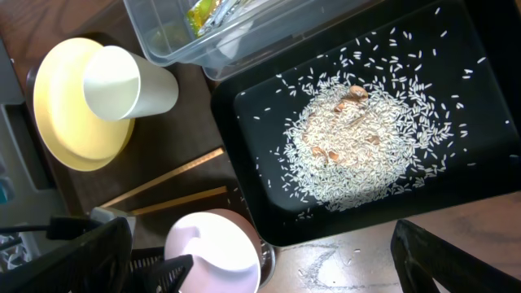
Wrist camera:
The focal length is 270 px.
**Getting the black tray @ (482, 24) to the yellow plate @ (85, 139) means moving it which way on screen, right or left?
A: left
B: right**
A

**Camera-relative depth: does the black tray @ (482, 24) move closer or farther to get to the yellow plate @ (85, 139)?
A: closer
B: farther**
B

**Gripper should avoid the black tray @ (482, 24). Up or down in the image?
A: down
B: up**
A

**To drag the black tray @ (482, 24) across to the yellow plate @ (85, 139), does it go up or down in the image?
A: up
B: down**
B

